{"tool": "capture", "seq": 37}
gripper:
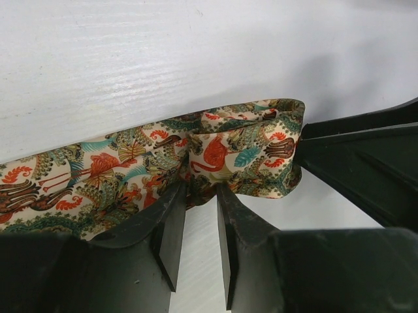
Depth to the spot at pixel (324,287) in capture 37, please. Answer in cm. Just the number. 2.9
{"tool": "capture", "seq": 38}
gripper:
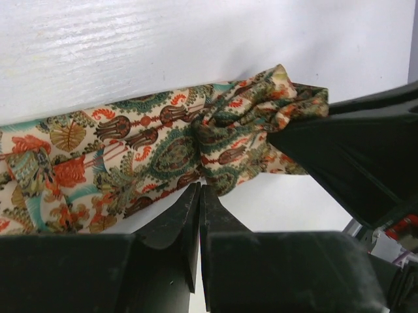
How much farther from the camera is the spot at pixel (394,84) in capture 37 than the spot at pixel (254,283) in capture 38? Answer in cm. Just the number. 28.0
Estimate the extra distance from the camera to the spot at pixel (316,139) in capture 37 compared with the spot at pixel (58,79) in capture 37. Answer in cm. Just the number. 3.1
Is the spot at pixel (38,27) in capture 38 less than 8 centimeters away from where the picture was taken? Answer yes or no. no
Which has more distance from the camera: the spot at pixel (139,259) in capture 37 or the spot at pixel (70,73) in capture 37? spot at pixel (70,73) in capture 37
